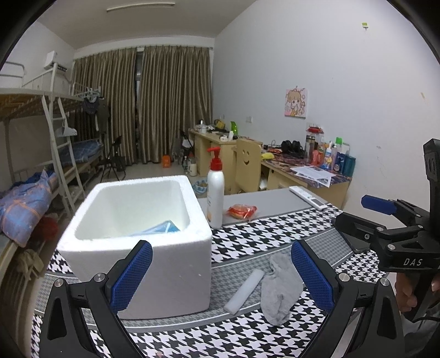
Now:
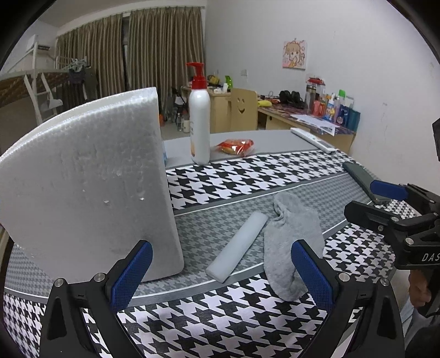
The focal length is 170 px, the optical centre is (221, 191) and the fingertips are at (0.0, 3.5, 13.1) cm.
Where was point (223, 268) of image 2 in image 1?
[234, 306]
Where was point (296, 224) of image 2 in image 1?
[284, 277]
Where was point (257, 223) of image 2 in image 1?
[257, 276]
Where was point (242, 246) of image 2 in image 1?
[246, 291]
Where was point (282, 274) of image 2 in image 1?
[272, 309]
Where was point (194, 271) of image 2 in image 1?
[215, 308]
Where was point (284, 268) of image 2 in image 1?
[273, 305]
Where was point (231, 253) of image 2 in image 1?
[240, 296]
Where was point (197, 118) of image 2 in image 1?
[215, 194]
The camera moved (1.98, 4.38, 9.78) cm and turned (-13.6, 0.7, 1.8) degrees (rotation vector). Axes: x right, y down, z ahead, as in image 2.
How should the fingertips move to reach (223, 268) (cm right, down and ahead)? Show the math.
Same point in image 1: (234, 306)
Lens distortion: too large to triangulate
Depth ≈ 15.1 cm
Right of the camera ≈ 0.1 cm
Down from the camera ≈ 7.4 cm
Offset = (right, down, depth) − fingertips = (0.1, 7.4, 15.1) − (0.0, 3.5, 13.1) = (0.1, 3.9, 2.0) cm
Between the fingers? no
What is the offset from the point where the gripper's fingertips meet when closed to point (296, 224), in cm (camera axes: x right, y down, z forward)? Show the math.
Same point in image 1: (284, 277)
Lens distortion: too large to triangulate
Depth ≈ 19.9 cm
Right of the camera ≈ 9.5 cm
Down from the camera ≈ 4.2 cm
Offset = (right, down, depth) − fingertips = (9.5, 4.2, 19.9) − (0.0, 3.5, 13.1) = (9.5, 0.7, 6.8) cm
Between the fingers? no
